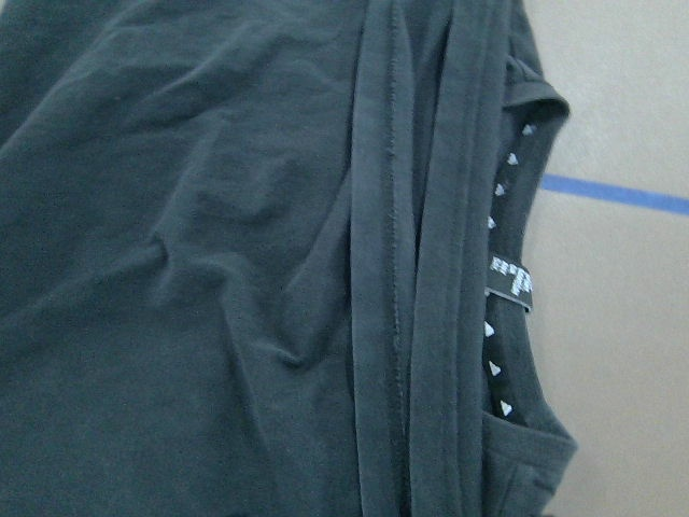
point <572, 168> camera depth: 277 mm.
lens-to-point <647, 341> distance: 245 mm.
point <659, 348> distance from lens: 244 mm.
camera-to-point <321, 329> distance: 240 mm.
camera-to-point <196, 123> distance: 288 mm.
